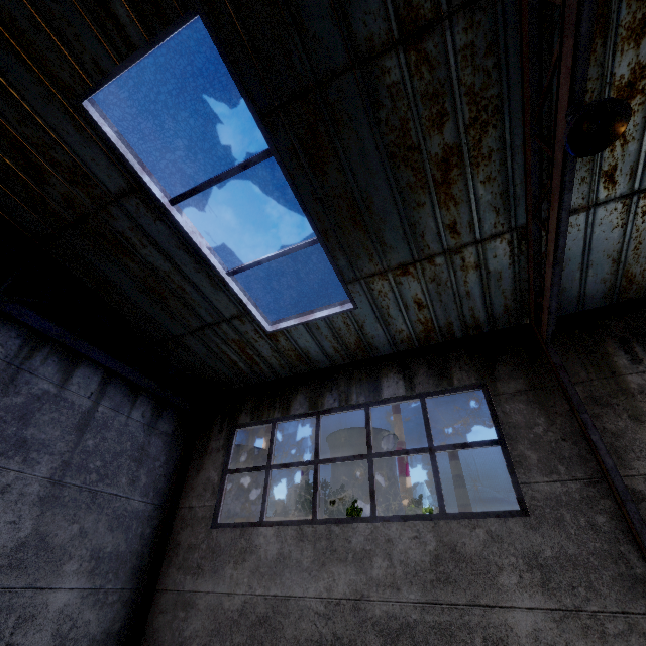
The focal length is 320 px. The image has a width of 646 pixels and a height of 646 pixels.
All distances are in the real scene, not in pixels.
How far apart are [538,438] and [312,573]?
4117 millimetres

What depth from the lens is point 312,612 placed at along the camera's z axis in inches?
191

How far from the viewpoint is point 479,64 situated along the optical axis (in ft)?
11.3

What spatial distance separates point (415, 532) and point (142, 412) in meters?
5.83

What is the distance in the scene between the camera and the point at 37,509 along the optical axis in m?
4.99

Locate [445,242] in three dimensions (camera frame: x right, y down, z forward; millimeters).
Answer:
(1888, -1235, 4973)

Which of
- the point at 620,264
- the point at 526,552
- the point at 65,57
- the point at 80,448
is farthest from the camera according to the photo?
the point at 80,448

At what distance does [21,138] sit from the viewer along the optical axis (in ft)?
14.2

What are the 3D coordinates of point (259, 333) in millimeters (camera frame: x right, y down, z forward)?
(-1325, 223, 6785)

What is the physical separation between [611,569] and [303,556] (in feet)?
13.6

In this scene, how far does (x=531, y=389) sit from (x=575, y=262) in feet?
6.95

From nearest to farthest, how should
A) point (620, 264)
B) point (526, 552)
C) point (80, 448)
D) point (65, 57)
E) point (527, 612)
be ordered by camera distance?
point (65, 57) < point (527, 612) < point (526, 552) < point (620, 264) < point (80, 448)

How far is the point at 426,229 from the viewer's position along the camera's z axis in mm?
4840

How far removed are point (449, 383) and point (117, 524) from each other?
6.68 m

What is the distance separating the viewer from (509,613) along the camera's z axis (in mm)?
3990

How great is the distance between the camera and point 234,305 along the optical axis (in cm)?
625

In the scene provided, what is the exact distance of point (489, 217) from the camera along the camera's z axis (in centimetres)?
464

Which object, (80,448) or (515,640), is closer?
(515,640)

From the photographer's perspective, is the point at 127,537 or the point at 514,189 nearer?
the point at 514,189

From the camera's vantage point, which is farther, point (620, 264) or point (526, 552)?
point (620, 264)

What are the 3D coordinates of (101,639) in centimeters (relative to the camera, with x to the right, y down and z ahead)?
(-364, 520, 531)

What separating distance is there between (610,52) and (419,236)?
8.61 ft

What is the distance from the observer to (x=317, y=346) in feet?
22.8
